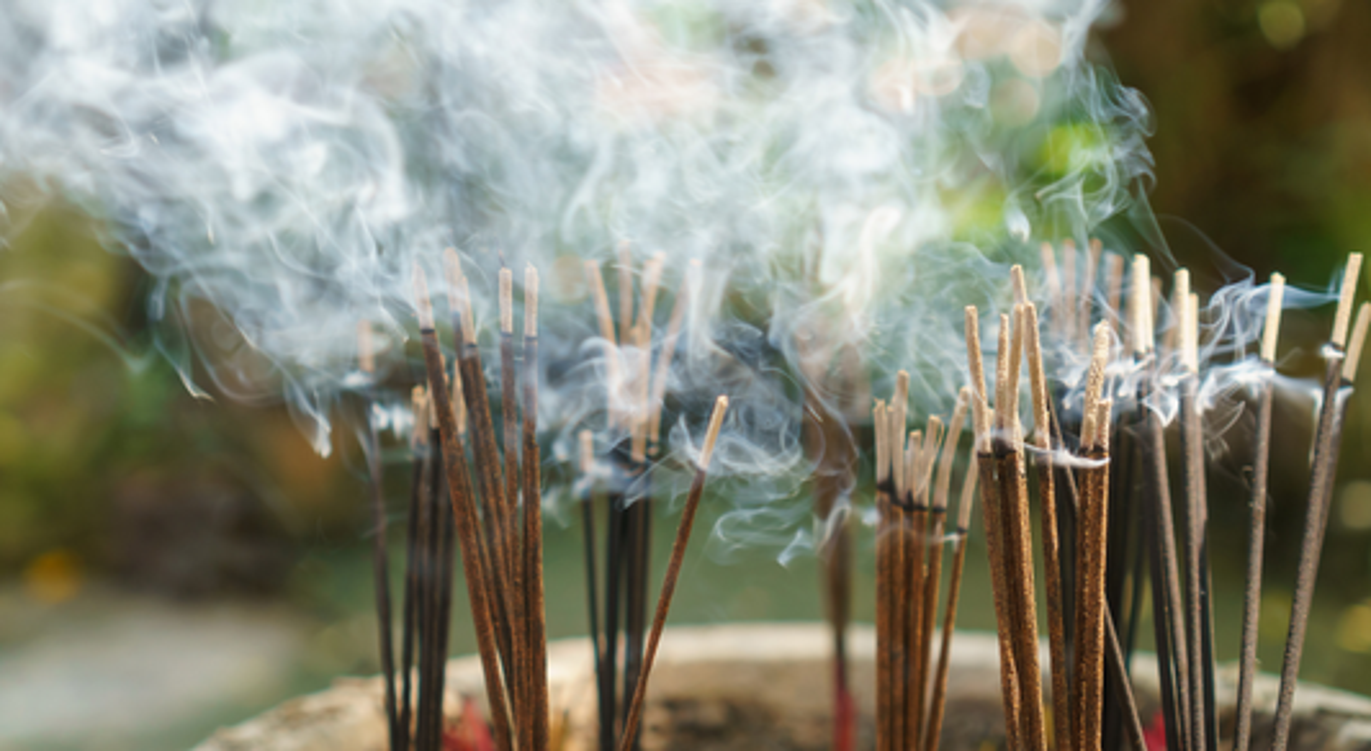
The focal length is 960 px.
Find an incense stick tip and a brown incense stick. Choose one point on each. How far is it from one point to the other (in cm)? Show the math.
Incense stick tip: at (1346, 302), depth: about 30.8 cm
Brown incense stick: at (484, 461), depth: about 31.0 cm
Gap in the image plane: about 28.2 cm
Depth gap = 31.0 - 30.8 = 0.2 cm
Straight-line distance = sqrt(gap in the image plane^2 + depth gap^2) = sqrt(28.2^2 + 0.2^2) = 28.2 cm
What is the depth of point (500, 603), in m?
0.31
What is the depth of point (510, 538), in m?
0.31
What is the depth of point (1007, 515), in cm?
28.0
